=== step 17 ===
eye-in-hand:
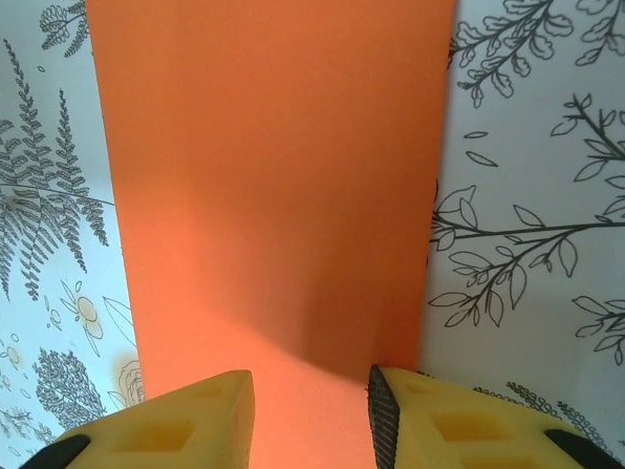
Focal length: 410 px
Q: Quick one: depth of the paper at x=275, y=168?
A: 9 cm
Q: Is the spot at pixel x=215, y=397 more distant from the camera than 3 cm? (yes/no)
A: yes
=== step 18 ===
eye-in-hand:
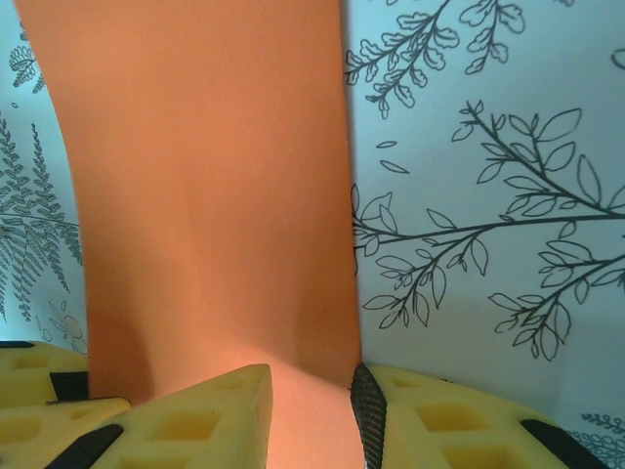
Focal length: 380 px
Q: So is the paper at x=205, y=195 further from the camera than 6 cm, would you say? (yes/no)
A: yes
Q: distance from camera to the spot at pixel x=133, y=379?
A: 13 cm
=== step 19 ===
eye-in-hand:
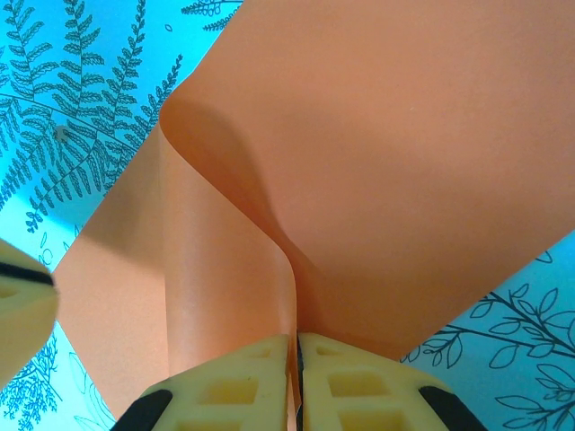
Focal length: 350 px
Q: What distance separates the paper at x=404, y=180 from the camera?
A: 8 cm
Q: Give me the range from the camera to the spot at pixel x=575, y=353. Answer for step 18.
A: 7 cm
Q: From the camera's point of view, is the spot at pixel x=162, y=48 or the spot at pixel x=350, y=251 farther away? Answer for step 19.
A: the spot at pixel x=162, y=48
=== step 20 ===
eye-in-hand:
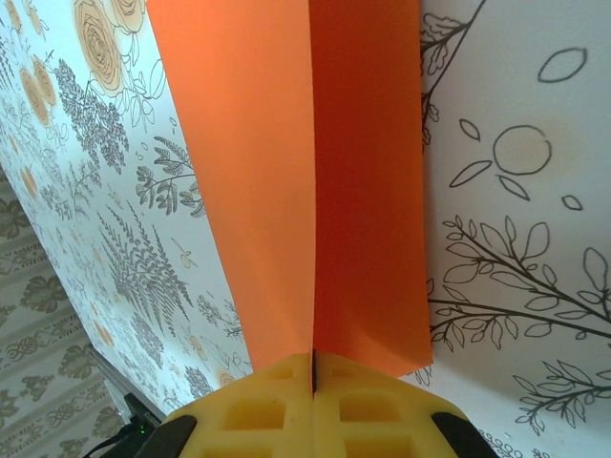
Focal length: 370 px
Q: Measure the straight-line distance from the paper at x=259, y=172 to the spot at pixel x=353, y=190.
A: 4 cm
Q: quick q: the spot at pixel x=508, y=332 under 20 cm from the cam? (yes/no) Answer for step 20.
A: yes
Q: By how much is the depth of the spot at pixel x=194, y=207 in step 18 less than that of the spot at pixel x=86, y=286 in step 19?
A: 3 cm
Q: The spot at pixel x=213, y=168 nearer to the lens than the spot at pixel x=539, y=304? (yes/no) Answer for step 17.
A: no
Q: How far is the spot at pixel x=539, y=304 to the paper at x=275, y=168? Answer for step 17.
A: 6 cm
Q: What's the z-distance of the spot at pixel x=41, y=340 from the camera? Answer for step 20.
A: 64 cm
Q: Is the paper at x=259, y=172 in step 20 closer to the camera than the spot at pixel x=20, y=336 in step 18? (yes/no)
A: yes
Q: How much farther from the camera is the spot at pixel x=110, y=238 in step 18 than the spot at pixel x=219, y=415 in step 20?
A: 6 cm
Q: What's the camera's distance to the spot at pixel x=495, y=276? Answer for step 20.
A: 8 cm
